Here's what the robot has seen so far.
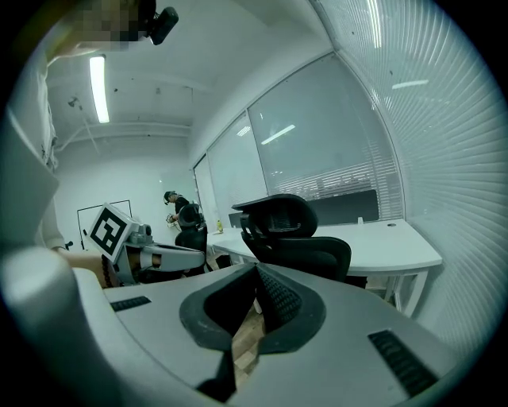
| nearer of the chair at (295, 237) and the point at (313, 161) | The chair at (295, 237) |
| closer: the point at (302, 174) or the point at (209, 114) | The point at (302, 174) |
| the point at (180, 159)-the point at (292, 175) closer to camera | The point at (292, 175) |
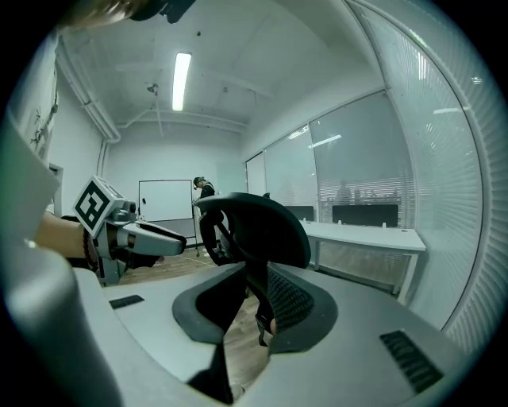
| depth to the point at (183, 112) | 2317 mm |
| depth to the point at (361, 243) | 746 mm |
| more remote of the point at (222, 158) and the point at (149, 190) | The point at (222, 158) |
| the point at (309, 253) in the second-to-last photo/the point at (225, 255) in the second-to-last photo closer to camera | The point at (309, 253) in the second-to-last photo |
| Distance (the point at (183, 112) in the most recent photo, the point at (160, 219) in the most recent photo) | 2710 mm |
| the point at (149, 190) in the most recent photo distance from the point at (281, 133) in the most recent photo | 3287 mm |
